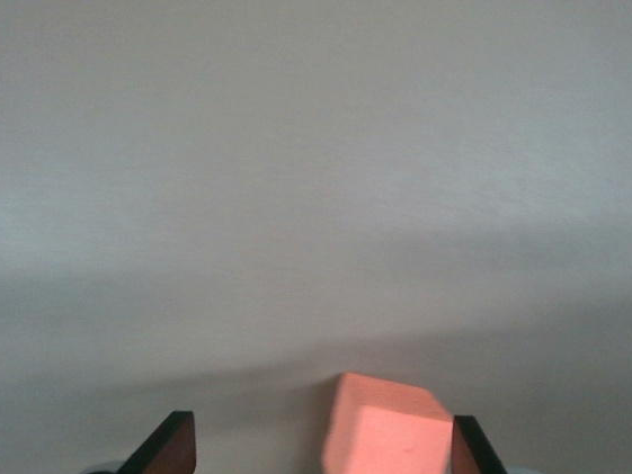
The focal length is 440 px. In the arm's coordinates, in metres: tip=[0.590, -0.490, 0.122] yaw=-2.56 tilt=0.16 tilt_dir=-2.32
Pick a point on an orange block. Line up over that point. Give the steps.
Orange block: at (386, 449)
Going straight down, the gripper lands at: (307, 360)
Offset right in the image ~ 0.038 m
Offset up in the image ~ -0.033 m
Image right, in the arm's axes = (cos(yaw), sin(yaw)) = (cos(-2.56), sin(-2.56)) = (-0.836, -0.549)
Image up, in the arm's axes = (-sin(yaw), cos(yaw)) = (0.549, -0.836)
Move = offset right * image right + offset up * image up = 0.038 * (-0.836, -0.549) + (-0.033) * (0.549, -0.836) = (-0.050, 0.007) m
Target = tip + move = (0.590, -0.490) + (-0.050, 0.007) = (0.540, -0.483) m
Length of the move = sqrt((-0.050)**2 + 0.007**2) = 0.050 m
Already lined up (within 0.02 m)? 0.050 >= 0.02, so no
